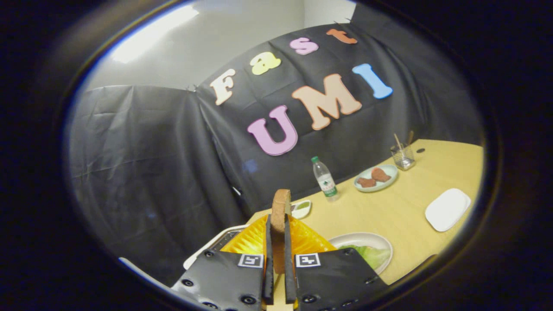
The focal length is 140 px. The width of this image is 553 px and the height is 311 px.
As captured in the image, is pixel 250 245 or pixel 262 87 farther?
pixel 262 87

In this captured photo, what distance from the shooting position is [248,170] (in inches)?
39.81

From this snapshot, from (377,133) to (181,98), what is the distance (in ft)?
5.165

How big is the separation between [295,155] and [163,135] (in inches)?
36.10

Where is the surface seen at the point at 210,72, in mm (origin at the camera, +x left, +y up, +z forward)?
(702, 1025, 1021)

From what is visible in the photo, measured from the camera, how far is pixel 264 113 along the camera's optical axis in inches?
36.57

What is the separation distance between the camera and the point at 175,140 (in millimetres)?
756

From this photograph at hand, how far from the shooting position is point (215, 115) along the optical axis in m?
1.049

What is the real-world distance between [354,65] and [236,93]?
3.075ft

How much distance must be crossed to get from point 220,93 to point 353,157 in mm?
1182

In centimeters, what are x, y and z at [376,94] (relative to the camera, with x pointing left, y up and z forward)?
(-63.7, 50.1, 67.0)

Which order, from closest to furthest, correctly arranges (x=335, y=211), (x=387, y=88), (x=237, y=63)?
(x=335, y=211)
(x=387, y=88)
(x=237, y=63)

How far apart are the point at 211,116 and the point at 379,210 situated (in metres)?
1.302

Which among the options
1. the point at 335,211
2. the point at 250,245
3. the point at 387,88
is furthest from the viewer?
the point at 387,88

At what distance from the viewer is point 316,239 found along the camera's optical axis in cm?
9.2

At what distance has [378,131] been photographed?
0.723m

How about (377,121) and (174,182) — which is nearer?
(174,182)

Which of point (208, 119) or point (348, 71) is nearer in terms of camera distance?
point (348, 71)

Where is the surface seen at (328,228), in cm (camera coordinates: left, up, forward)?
(-15.9, -25.6, 39.8)

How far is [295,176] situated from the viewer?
3.047ft

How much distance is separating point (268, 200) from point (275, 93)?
87.6 cm

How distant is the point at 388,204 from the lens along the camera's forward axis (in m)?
0.339

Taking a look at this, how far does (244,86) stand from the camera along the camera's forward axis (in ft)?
3.082
